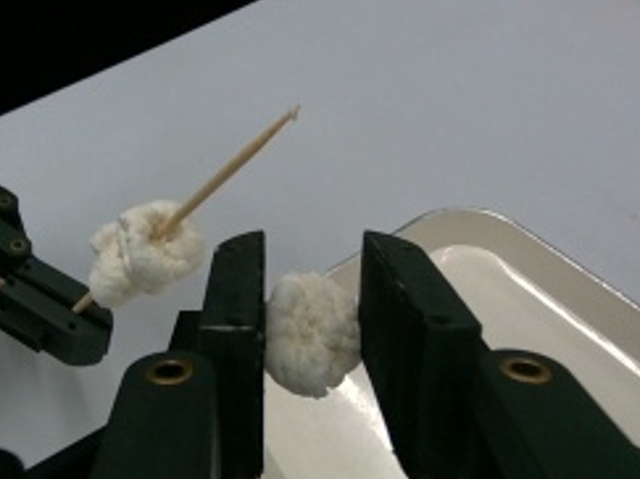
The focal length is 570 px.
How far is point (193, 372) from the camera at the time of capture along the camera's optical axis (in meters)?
0.067

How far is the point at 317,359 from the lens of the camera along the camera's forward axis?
0.089 m

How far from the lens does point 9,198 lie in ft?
0.680

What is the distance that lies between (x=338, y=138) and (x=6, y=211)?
0.199 m

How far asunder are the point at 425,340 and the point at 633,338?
0.179 meters

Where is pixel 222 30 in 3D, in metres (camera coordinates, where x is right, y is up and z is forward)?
(-0.084, 0.180, 0.486)

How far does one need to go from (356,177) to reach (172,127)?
0.480 ft

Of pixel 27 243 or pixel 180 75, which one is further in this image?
pixel 180 75

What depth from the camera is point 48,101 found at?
0.450m

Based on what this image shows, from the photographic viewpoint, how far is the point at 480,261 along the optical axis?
262 mm

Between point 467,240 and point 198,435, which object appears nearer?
point 198,435

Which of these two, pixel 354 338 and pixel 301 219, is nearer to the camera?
pixel 354 338

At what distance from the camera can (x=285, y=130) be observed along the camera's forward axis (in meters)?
0.364

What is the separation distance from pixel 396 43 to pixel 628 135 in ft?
0.571

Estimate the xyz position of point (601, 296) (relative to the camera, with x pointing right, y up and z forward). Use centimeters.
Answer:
(10.6, -2.2, 22.7)

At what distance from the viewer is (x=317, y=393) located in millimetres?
90

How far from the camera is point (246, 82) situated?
0.415 m
